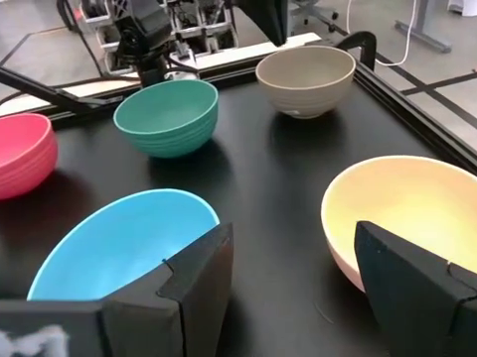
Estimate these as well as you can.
remaining gripper advance to the blue bowl near x=117, y=243:
17.3cm
the peach-orange bowl near x=420, y=223 distance along gripper axis:
19.1cm
the blue bowl near x=117, y=243 side relative to gripper (left/right):
Left
the peach-orange bowl near x=420, y=223 lateral side relative to the gripper:
Right
